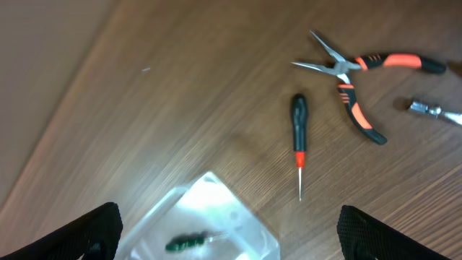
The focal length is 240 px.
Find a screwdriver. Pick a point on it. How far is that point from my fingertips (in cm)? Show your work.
Where the fingertips would meet: at (228, 215), depth ≈ 9.5 cm
Screwdriver: at (299, 107), depth ≈ 30.3 cm
Forward = object depth - fingertip depth = 30.3 - 9.5 = 20.8 cm
Right of the fingertips ≈ 9.1 cm
Down from the fingertips ≈ -6.2 cm
Total distance = √(forward² + right² + down²) = √(20.8² + 9.1² + (-6.2)²) = 23.5 cm
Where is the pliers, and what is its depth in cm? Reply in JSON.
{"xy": [387, 60], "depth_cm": 27.4}
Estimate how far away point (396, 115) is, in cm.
29.1
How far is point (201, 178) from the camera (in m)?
0.38
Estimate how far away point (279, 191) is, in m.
0.34
